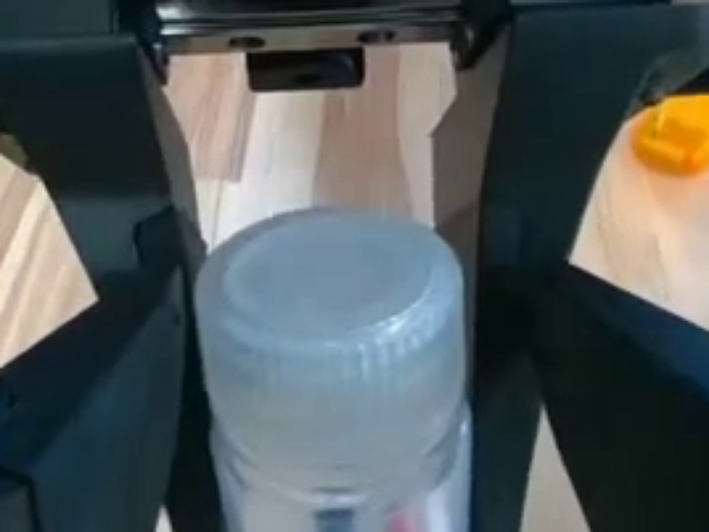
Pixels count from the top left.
Someone directly behind the camera, looking where it looks, wants to face the yellowish bottle @ 681,133. Should they turn right or left? Format: JSON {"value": "right"}
To bring the yellowish bottle @ 681,133 horizontally closer to the white cap @ 329,292, is moving it rightward in the image the wrong way? Format: JSON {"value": "yes"}
If a lamp at the camera lit two equally pale objects, which would get less light, the white cap @ 329,292 or the yellowish bottle @ 681,133? Format: JSON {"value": "the yellowish bottle"}
